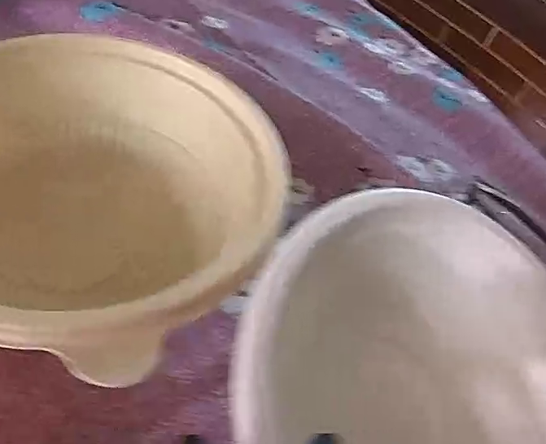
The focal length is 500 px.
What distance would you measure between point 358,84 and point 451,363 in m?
0.24

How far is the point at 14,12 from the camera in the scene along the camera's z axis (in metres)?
0.28

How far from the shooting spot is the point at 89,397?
139mm

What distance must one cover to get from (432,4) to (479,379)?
0.98 m

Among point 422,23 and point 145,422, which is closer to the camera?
point 145,422

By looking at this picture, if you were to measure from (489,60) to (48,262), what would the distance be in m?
0.96

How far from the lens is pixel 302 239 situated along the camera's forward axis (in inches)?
5.34

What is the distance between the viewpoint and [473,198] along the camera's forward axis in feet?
0.90

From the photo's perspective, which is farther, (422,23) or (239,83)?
(422,23)

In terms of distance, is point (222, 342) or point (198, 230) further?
point (198, 230)

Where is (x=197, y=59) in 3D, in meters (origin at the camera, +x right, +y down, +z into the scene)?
(-0.041, -0.092, 0.268)

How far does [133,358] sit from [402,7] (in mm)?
1070

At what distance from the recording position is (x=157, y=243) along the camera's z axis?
0.19 metres

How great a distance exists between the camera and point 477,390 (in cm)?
15.8

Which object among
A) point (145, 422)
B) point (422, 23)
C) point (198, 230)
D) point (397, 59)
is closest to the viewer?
point (145, 422)

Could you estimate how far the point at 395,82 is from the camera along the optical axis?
0.36 meters

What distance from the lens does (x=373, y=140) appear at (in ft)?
0.98

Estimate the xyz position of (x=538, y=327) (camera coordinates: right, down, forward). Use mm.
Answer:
(95, 34, 157)

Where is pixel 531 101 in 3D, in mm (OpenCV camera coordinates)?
(499, -255, 869)

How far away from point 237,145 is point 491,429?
0.454ft

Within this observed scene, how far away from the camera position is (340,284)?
0.15 m

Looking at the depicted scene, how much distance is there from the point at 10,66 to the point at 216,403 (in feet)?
0.51

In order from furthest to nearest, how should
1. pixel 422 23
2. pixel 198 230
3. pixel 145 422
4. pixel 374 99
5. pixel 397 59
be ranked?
pixel 422 23 → pixel 397 59 → pixel 374 99 → pixel 198 230 → pixel 145 422
